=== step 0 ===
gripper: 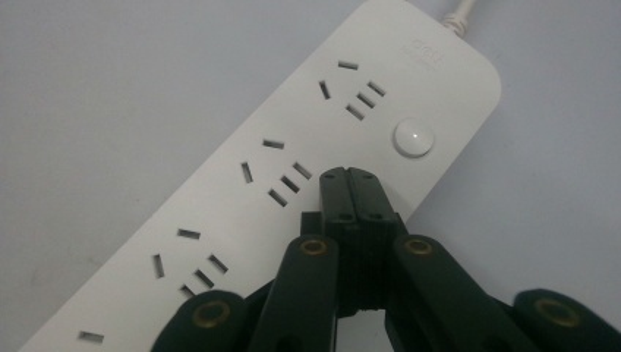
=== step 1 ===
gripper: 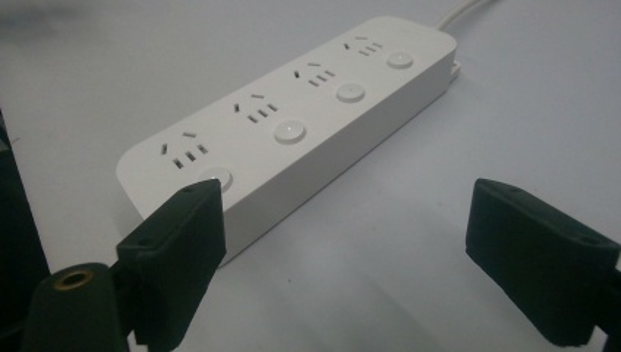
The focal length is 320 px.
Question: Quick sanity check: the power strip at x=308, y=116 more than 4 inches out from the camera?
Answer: yes

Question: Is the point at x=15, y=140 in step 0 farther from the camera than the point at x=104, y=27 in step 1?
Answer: no

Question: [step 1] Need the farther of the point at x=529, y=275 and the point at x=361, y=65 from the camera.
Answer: point at x=361, y=65

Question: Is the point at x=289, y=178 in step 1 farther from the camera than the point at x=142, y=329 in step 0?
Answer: yes

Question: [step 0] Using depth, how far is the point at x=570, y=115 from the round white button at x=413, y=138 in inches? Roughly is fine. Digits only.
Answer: 4

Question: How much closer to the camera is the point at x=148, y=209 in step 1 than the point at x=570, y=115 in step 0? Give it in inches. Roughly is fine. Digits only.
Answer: 1

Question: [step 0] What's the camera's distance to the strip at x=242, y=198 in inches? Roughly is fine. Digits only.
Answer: 4

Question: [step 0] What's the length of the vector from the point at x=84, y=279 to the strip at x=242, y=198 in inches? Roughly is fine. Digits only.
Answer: 3

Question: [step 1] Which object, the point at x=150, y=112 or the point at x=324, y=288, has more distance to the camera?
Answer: point at x=150, y=112

